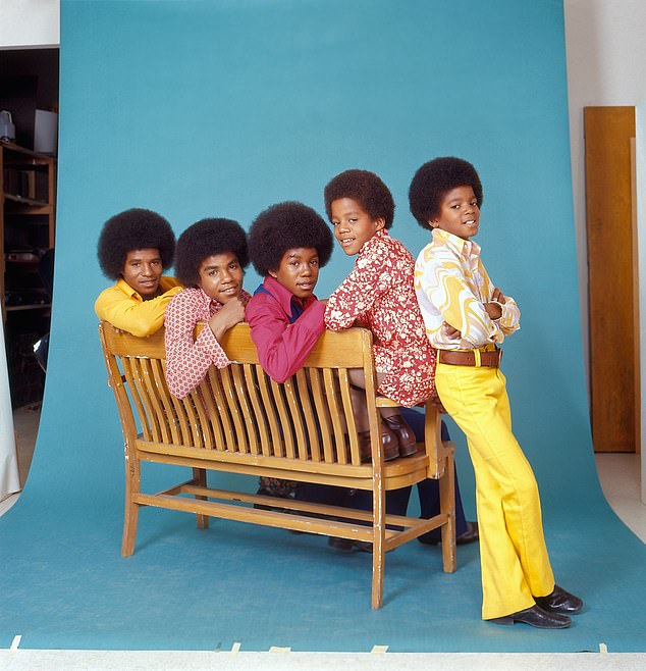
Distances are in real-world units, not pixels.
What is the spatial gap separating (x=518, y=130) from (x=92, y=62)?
8.06 ft

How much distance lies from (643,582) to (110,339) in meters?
2.20

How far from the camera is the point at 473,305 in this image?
104 inches

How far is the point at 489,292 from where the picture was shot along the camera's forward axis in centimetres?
293

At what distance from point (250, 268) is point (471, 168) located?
2332mm

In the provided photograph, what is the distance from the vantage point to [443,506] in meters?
3.26

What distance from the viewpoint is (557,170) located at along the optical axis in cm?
470

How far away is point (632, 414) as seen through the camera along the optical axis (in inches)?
208

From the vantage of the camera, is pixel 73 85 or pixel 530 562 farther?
pixel 73 85

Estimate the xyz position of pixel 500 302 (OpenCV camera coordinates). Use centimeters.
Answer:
(60, -11, 292)

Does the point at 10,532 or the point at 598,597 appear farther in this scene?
the point at 10,532

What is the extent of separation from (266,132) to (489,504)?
9.30ft

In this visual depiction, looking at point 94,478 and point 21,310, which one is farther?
point 21,310

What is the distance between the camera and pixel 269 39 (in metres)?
4.89

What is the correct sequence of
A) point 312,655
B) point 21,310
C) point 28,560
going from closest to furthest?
1. point 312,655
2. point 28,560
3. point 21,310

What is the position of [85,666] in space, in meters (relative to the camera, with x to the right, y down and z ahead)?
(-0.69, 0.95, 2.50)

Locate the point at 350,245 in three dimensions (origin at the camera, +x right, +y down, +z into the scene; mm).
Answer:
(93, -310, 2979)

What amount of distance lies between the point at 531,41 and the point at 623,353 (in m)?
1.92

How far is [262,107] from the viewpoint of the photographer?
4.89m

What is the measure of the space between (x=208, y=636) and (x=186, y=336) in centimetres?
104

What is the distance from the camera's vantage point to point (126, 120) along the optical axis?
16.4ft

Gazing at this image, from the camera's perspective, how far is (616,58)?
5082 millimetres

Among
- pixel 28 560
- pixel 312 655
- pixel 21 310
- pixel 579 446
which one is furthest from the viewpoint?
pixel 21 310
